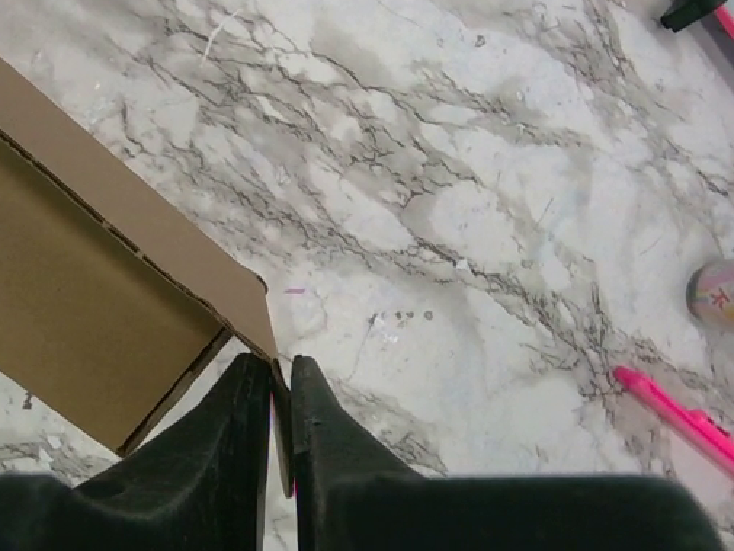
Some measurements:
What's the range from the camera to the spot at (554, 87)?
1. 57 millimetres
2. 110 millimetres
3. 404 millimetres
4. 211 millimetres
3. 404 millimetres
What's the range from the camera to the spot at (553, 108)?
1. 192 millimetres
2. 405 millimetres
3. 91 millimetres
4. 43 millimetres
2. 405 millimetres
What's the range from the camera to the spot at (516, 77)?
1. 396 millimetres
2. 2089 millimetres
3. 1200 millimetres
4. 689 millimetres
1. 396 millimetres
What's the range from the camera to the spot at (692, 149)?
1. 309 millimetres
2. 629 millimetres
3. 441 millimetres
3. 441 millimetres
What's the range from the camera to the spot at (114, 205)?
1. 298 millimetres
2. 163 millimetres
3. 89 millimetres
2. 163 millimetres
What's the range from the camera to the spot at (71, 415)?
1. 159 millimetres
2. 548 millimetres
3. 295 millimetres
1. 159 millimetres
